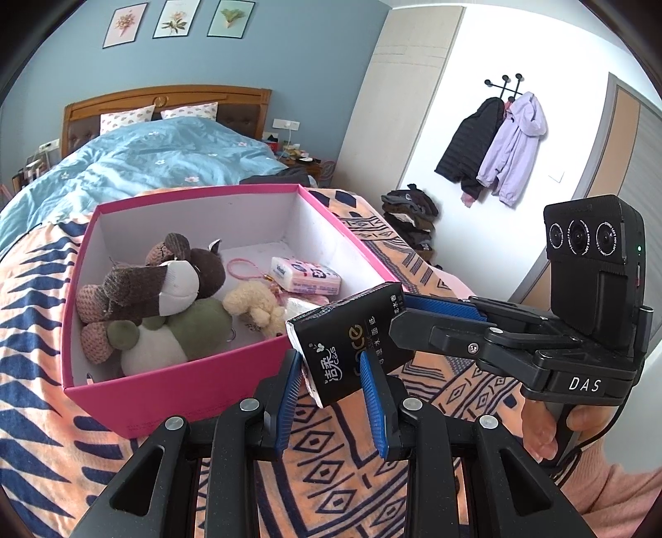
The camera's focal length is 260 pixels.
depth of the black tissue pack at (348, 351) (cm):
12
depth order pixel (148, 148) vs pixel (171, 238) - farther:
pixel (148, 148)
farther one between pixel (296, 366) and pixel (445, 176):
pixel (445, 176)
proximity winner pixel (503, 366) vs pixel (339, 129):
pixel (503, 366)
pixel (389, 250) range from camera (cm):
52
